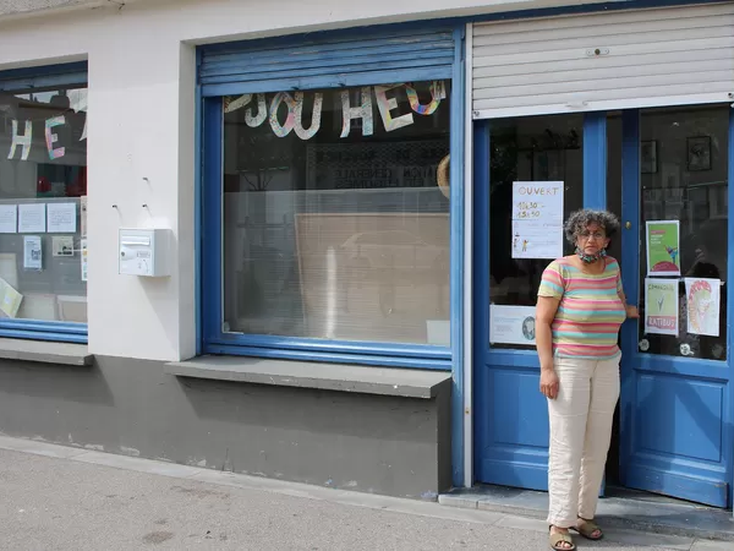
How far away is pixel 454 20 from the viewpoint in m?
5.42

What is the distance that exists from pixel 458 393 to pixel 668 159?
1.93 m

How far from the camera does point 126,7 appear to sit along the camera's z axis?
637cm

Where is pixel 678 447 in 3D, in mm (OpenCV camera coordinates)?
(1843, 1017, 5025)

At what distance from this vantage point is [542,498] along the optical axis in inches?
203

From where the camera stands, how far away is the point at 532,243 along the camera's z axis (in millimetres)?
5315

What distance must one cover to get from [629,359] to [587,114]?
1506 millimetres

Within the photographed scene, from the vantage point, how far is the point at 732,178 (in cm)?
483

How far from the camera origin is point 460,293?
17.7 ft

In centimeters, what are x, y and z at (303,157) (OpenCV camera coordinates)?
(-46, -86, 618)

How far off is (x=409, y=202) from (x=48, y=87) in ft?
11.2

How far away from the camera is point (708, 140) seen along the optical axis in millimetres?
4970

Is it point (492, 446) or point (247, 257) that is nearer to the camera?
point (492, 446)

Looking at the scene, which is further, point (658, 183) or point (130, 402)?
point (130, 402)

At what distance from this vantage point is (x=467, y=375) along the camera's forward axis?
537 centimetres

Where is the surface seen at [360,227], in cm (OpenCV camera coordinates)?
(-5, -34, 604)

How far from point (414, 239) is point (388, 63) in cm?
120

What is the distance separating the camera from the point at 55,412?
22.0 ft

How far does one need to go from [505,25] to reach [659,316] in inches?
79.6

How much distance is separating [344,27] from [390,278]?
174cm
